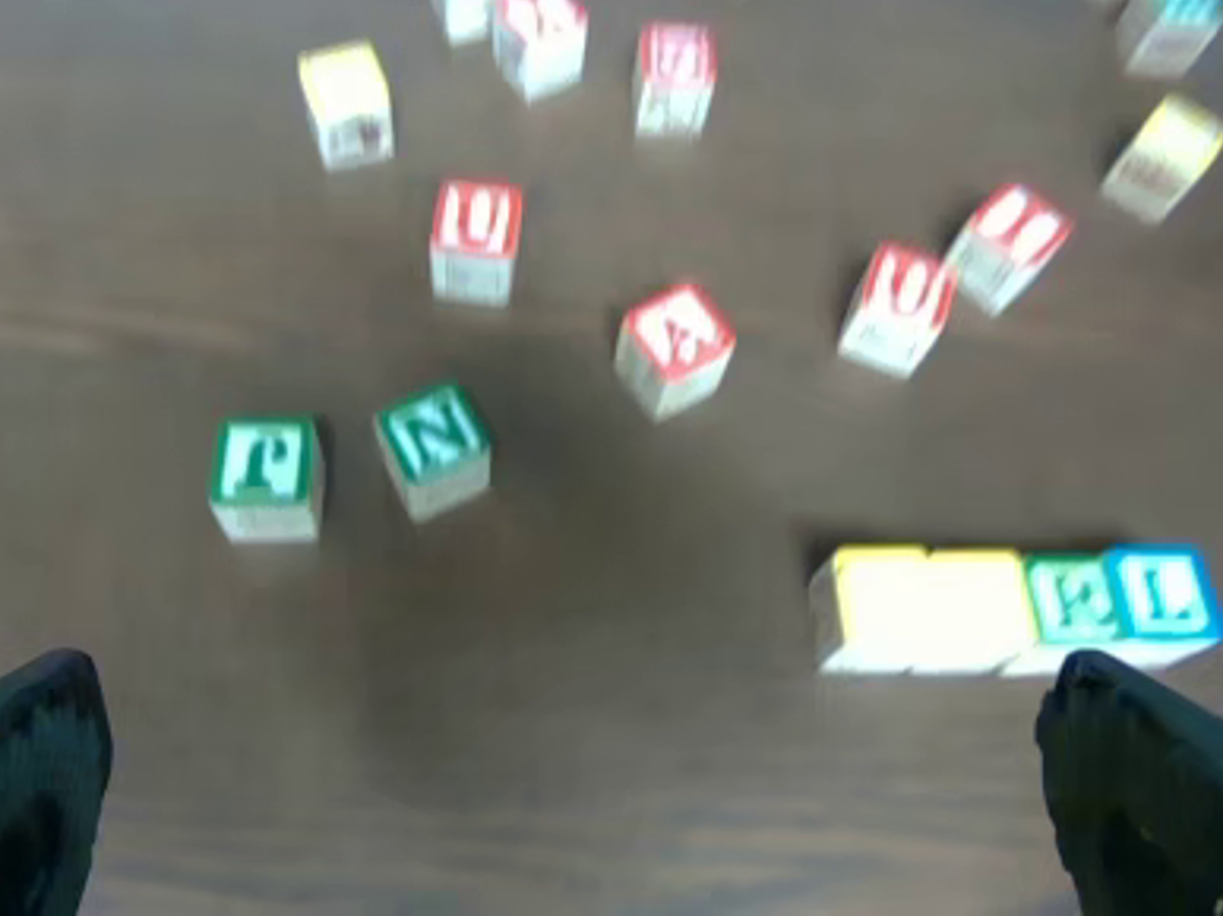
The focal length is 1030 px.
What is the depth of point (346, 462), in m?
0.354
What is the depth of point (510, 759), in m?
0.309
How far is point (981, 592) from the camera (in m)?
0.316
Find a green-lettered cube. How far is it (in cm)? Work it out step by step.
Position in the image: (260, 478)
Edges: (265, 418), (265, 541)
Apparent size = 541 − 418 = 123 px
Physical size ≈ 4.0 cm
Distance from the camera = focal length × physical size ÷ apparent size = 1030 × 4.0 ÷ 123 = 33.5 cm
